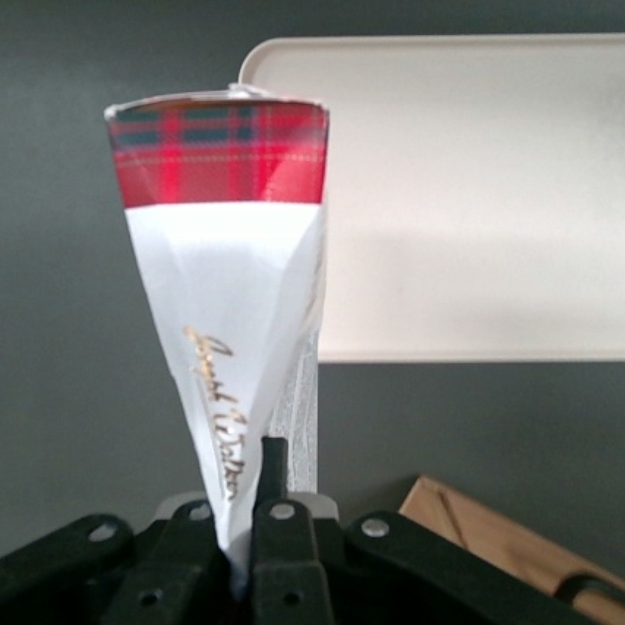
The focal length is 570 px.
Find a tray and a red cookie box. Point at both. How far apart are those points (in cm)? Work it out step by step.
Tray: at (508, 201), depth ≈ 46.9 cm
Red cookie box: at (223, 275), depth ≈ 11.2 cm
Difference across the image ≈ 20.3 cm
Depth difference = 46.9 - 11.2 = 35.7 cm
Distance = √(difference across the image² + depth difference²) = √(20.3² + 35.7²) = 41.1 cm
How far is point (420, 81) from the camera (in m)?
0.46
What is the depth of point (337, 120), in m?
0.46
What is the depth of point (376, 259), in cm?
48.0
